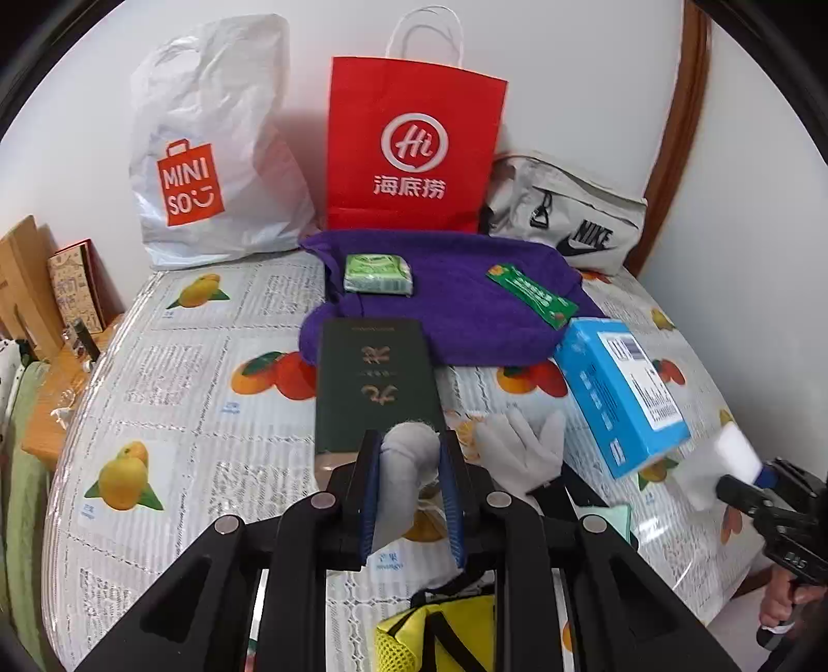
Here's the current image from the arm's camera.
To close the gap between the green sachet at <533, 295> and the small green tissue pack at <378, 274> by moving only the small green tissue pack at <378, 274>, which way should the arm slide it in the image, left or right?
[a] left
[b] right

b

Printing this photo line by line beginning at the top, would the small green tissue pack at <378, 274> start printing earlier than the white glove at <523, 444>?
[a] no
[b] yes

b

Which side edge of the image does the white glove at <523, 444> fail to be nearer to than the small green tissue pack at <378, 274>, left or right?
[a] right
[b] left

b

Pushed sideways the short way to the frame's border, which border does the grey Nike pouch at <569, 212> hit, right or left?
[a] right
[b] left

a

